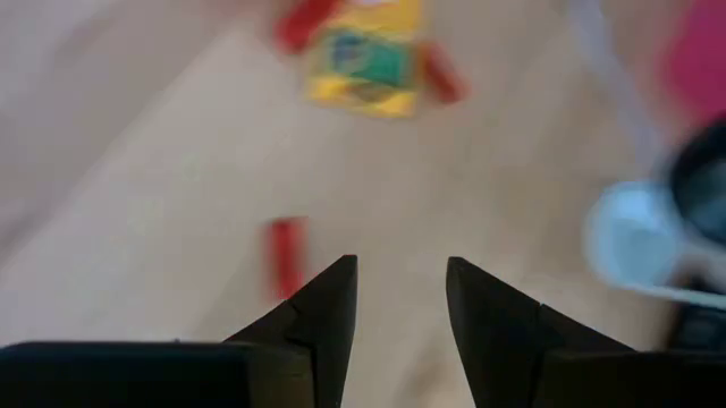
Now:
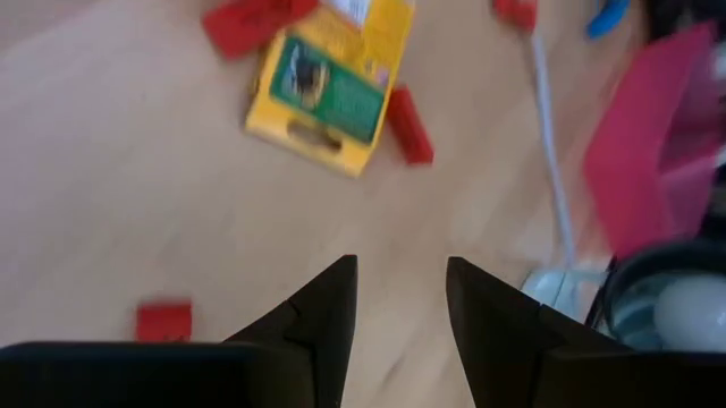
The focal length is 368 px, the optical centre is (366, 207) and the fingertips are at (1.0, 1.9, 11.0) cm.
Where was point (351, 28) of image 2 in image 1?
[374, 9]
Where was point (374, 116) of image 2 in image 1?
[408, 70]
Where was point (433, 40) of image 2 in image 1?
out of view
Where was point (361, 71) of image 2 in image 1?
[390, 39]
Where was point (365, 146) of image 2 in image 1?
[404, 94]
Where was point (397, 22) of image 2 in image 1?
out of view
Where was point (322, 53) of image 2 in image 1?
[358, 33]
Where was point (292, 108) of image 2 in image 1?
[339, 77]
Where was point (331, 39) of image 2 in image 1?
[362, 21]
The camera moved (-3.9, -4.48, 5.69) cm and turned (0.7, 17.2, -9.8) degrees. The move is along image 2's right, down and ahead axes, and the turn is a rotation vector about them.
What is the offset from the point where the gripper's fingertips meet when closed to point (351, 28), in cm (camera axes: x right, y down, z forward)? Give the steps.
Same point in image 1: (374, 9)
Lens distortion: small
With the camera's turn undone = (374, 9) rotated by (-0.7, -17.2, 9.8) degrees = (296, 5)
Shift in x = 296 - 351 = -55 px
Pixels from centre = 296 - 366 = -70 px
Depth = (focal length * move right - pixels from centre * move ahead) / shift = (368 * (-3.9) - (-70) * 5.69) / (-55) = (-1435.2 - (-398.3)) / (-55) = -1036.9 / (-55) = 18.9 cm
Right of the camera = (x - centre x) * depth / focal length = (351 - 366) * 18.9 / 368 = -0.8 cm
Down from the camera = (y - centre y) * depth / focal length = (28 - 207) * 18.9 / 368 = -9.2 cm
Offset = (right, down, depth) - fingertips = (-0.8, -9.2, 18.9) - (1.0, 1.9, 11.0) = (-1.8, -11.1, 7.9) cm
Would the fingertips close on that exact spot? no
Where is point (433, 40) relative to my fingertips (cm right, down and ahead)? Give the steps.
Same point in image 1: out of view, so can't triangulate
Estimated depth ≈ 25.0 cm
Right of the camera ≈ 4.6 cm
Down from the camera ≈ -11.5 cm
Offset = (right, down, depth) - fingertips = (4.6, -11.5, 25.0) - (1.0, 1.9, 11.0) = (3.6, -13.4, 14.0) cm
Would the fingertips close on that exact spot? no
